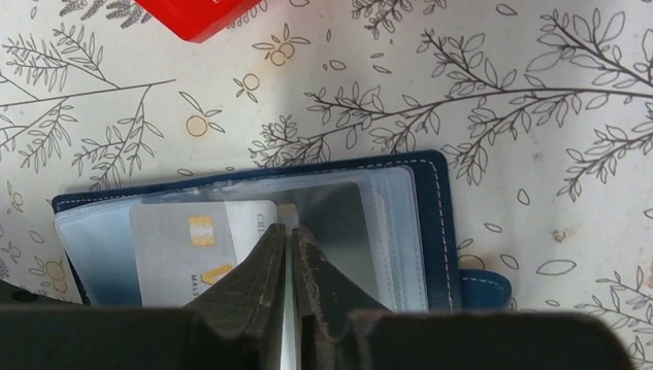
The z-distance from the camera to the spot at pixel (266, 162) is 16 cm.
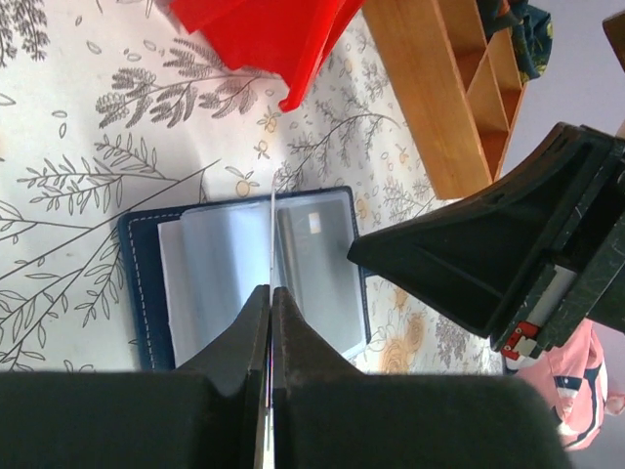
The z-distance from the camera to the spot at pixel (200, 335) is 17 cm.
